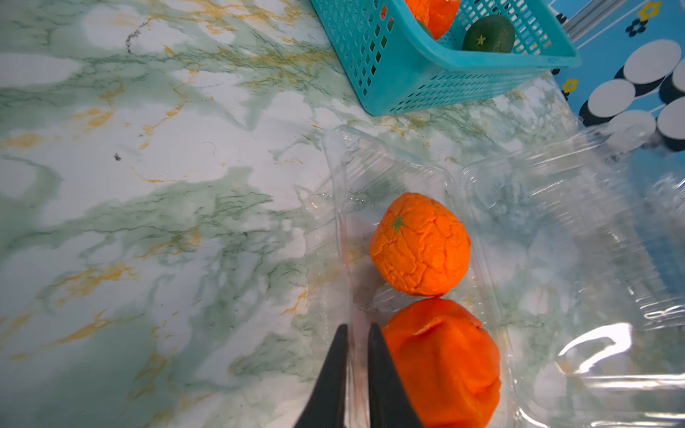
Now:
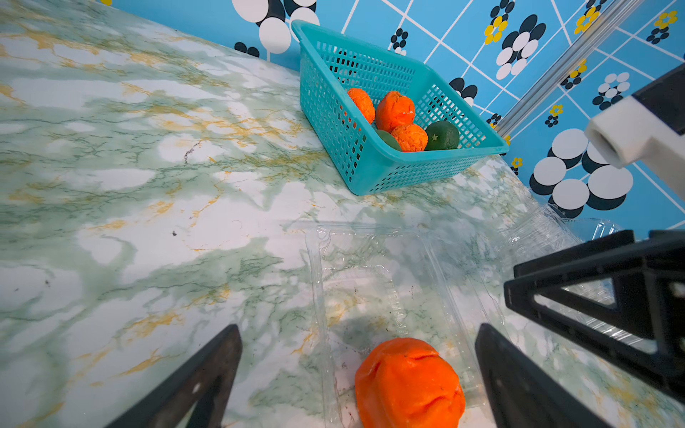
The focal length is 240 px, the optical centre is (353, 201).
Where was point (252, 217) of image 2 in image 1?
[230, 138]
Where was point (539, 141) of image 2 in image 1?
[609, 56]
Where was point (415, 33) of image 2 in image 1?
out of view
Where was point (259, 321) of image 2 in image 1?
[242, 275]
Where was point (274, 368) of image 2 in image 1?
[261, 331]
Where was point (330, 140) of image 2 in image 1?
[341, 32]
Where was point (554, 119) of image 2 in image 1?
[641, 25]
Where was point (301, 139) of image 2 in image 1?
[300, 29]
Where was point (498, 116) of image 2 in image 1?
[563, 17]
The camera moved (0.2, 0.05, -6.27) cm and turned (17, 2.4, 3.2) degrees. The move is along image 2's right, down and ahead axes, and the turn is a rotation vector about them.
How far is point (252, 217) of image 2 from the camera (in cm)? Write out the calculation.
In image 1: (230, 138)
Lens distortion: small
Corrected for the turn = (230, 138) rotated by (-17, -2.4, -3.2) degrees = (219, 217)
Parallax in x = 219 - 252 = -33 px
Pixels from centre = 219 - 353 = -134 px
Depth = (focal length * move right - pixels from centre * move ahead) / parallax = (240 * 0.2 - (-134) * (-6.27)) / (-33) = (48 - 840.18) / (-33) = -792.18 / (-33) = 24.0 cm
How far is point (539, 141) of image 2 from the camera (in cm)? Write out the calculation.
In image 1: (609, 56)
Lens distortion: small, but non-square pixels can throw off triangulation
Estimated depth ≈ 72.7 cm
